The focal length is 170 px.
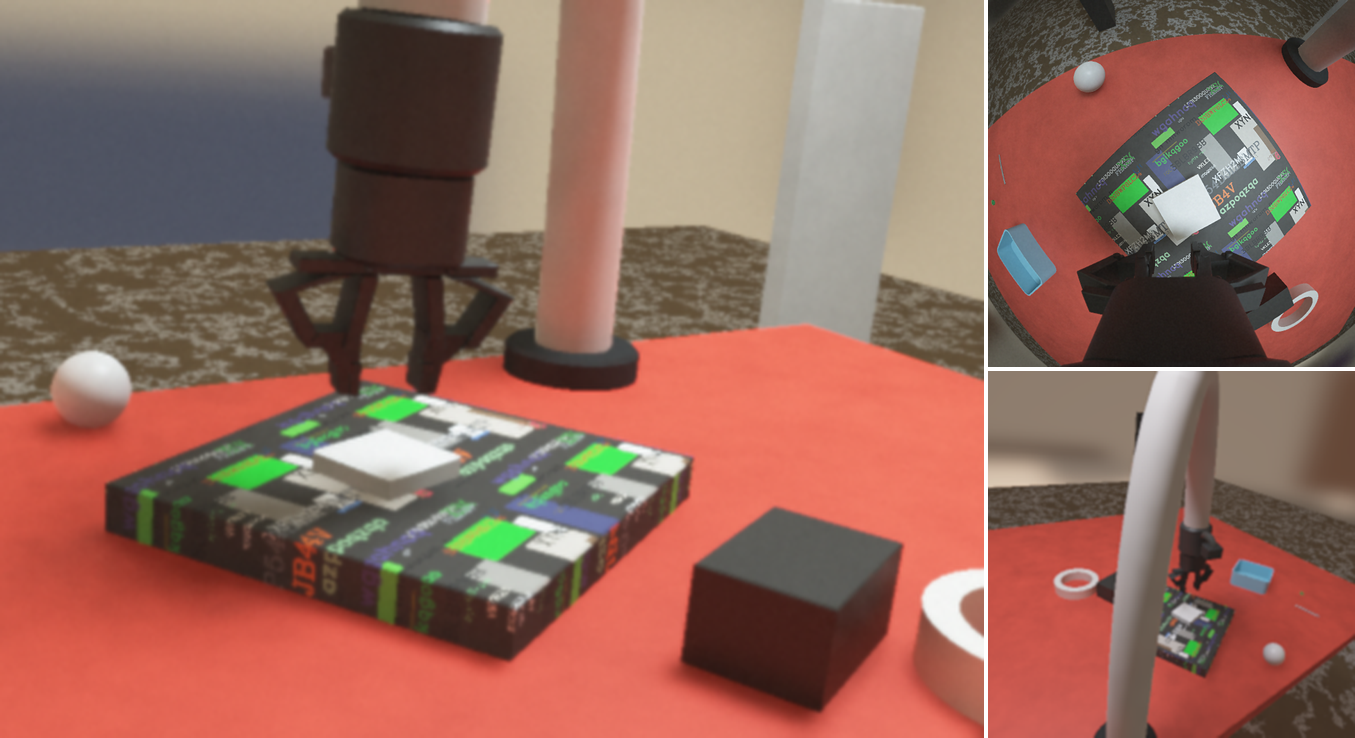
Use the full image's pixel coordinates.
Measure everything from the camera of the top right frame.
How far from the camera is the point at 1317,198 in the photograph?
177mm

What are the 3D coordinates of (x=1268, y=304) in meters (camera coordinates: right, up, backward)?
(0.126, -0.156, -0.150)

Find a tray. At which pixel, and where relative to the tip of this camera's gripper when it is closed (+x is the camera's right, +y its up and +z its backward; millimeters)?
[1031,255], offset (-212, -58, -56)

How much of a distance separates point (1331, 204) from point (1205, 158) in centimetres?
22.7

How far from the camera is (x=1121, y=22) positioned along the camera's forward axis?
91.5 cm

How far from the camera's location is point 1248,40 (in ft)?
0.530

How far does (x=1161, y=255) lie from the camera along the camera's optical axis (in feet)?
0.547

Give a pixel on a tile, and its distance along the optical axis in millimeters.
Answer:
(1186,208), 152 millimeters

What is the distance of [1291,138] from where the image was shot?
17.2cm

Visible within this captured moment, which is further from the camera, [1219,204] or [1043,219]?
[1043,219]

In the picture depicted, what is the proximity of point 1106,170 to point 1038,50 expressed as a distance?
2072 mm

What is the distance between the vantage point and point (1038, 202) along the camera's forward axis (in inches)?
7.58

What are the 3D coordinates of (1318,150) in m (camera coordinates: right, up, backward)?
(0.211, 0.048, -0.171)

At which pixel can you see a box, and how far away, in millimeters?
[1224,166], 157 millimeters

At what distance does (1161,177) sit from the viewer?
0.160 meters

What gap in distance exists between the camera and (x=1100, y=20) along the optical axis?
788 millimetres

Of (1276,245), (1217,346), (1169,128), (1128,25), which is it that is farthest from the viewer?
(1128,25)

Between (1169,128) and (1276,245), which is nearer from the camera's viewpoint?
(1169,128)

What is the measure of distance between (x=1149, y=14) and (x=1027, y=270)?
5.806ft

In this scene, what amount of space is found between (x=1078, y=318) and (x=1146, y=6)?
1985 millimetres

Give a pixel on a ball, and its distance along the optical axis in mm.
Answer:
(1089,76), 142 mm
